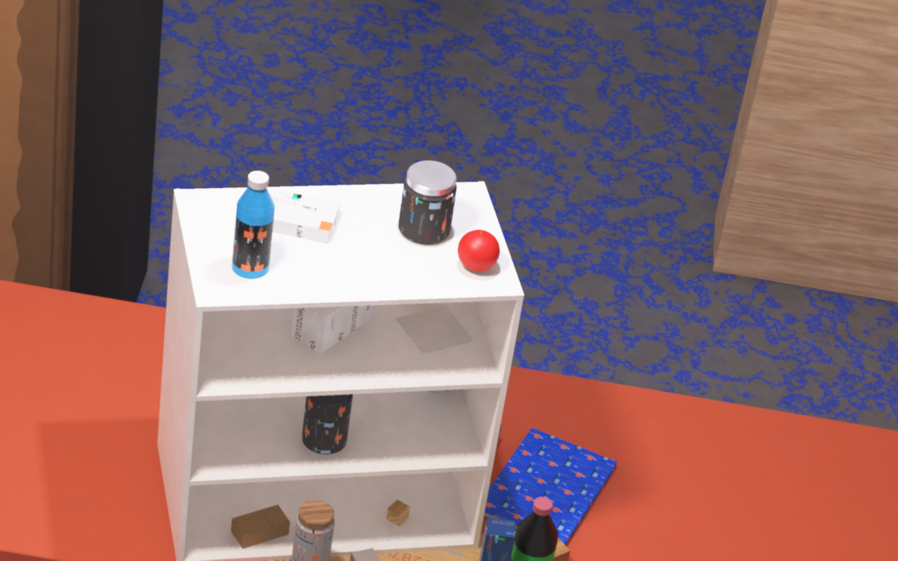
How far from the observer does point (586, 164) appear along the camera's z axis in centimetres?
616.6

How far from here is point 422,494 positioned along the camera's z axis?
4.203 meters

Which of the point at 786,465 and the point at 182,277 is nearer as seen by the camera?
the point at 182,277

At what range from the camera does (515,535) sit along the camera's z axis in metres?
3.959

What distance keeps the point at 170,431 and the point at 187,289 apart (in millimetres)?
367

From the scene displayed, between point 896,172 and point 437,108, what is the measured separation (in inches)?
48.97

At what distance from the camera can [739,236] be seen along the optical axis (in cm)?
580.9

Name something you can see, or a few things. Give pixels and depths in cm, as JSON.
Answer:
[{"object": "jar", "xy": [313, 531], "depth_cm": 393.8}]

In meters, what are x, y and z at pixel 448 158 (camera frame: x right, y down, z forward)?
(-0.001, -0.303, 6.115)

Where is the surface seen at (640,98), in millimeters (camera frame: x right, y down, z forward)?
(500, -474, 6427)

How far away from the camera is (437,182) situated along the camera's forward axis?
12.486 ft

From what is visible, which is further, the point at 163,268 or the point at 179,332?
the point at 163,268

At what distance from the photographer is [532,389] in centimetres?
446.8

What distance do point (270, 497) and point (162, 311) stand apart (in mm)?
525

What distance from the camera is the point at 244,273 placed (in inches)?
147.03

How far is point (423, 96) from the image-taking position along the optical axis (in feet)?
20.711

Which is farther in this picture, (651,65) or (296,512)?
(651,65)

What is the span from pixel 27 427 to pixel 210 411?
39.0 centimetres
